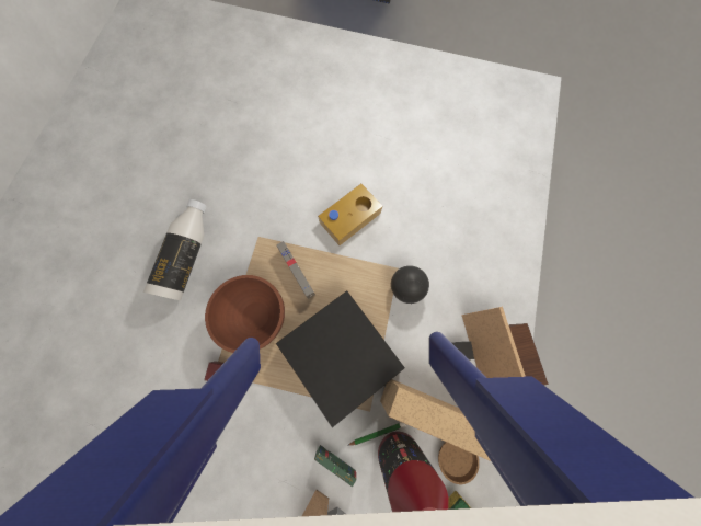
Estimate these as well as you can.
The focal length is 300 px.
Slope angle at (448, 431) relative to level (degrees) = 0 degrees
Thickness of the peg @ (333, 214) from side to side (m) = 0.017 meters
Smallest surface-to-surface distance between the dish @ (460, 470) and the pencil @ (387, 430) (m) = 0.060 meters
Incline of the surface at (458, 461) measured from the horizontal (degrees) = 0 degrees
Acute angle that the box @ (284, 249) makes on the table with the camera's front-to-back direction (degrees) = 35 degrees
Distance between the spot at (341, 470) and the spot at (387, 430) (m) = 0.090 meters
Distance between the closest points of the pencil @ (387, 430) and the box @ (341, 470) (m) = 0.023 meters
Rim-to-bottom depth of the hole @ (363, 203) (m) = 0.021 meters
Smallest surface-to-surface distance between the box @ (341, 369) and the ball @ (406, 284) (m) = 0.060 meters
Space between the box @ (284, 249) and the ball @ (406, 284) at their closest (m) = 0.129 meters
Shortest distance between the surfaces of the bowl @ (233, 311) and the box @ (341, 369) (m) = 0.006 meters
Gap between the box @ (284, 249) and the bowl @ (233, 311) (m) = 0.035 meters
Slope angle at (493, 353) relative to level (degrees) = 78 degrees
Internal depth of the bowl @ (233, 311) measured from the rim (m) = 0.059 meters
